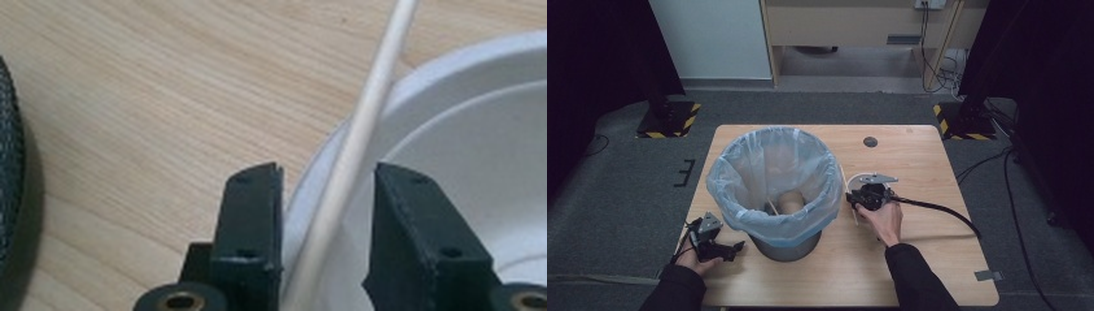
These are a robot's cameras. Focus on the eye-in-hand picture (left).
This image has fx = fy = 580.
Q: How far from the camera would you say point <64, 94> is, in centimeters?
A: Somewhere near 21.9 cm.
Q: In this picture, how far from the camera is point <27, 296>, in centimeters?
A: The depth is 17.2 cm.
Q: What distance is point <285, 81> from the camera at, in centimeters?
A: It's 20.4 cm away.
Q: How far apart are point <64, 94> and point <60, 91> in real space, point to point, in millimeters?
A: approx 3 mm
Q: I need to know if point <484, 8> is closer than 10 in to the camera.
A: Yes
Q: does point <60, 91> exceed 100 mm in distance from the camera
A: Yes
